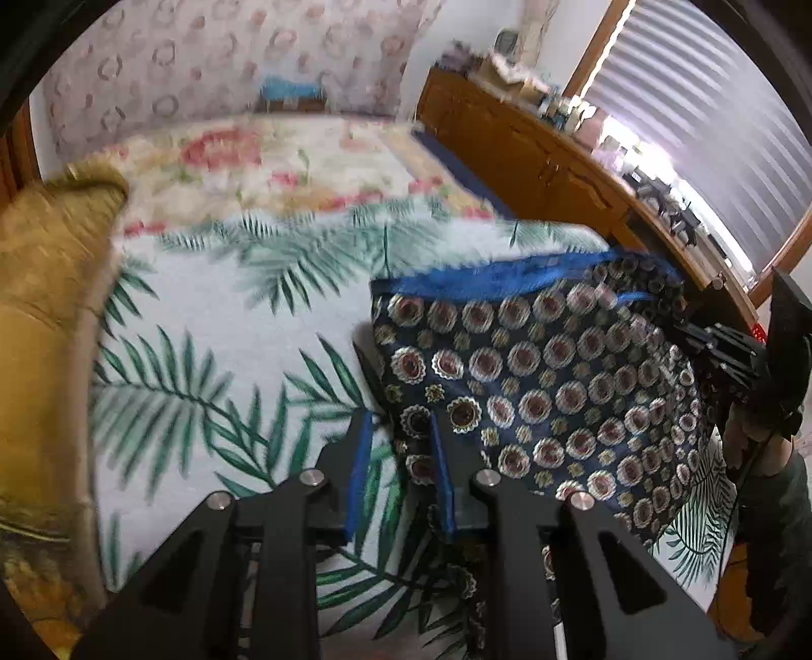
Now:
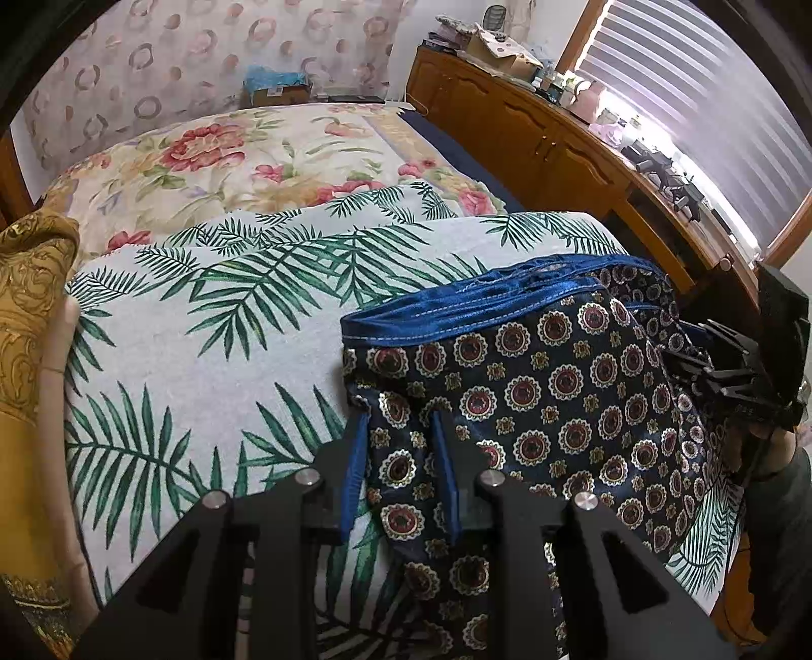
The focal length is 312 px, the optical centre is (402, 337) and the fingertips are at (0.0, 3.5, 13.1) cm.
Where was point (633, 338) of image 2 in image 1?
[618, 318]
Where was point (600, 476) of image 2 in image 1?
[598, 437]
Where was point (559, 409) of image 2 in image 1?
[554, 375]
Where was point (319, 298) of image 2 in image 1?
[357, 274]
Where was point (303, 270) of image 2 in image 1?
[342, 250]
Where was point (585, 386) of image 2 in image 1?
[576, 355]
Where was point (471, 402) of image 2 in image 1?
[480, 363]
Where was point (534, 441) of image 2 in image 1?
[536, 402]
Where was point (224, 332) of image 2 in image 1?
[271, 292]
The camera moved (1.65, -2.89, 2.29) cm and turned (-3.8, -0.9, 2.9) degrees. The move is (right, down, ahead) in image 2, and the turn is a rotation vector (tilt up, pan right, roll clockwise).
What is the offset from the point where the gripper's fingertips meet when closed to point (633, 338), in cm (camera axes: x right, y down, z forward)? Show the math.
Match in image 1: (618, 318)
Lens distortion: too large to triangulate
Depth by eye ≈ 12.9 cm
Right of the camera ≈ 11.9 cm
Down from the camera ≈ 0.1 cm
Offset = (right, down, depth) − fingertips = (11.9, 0.1, 12.9) − (0.0, 3.5, 13.1) = (11.9, -3.4, -0.2) cm
Would the fingertips close on that exact spot? no
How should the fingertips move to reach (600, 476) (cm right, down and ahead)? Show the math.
Match in image 1: (598, 437)
Lens distortion: too large to triangulate
Depth by eye ≈ 11.7 cm
Right of the camera ≈ 9.5 cm
Down from the camera ≈ 6.7 cm
Offset = (right, down, depth) − fingertips = (9.5, 6.7, 11.7) − (0.0, 3.5, 13.1) = (9.5, 3.2, -1.4) cm
Would the fingertips close on that exact spot? no
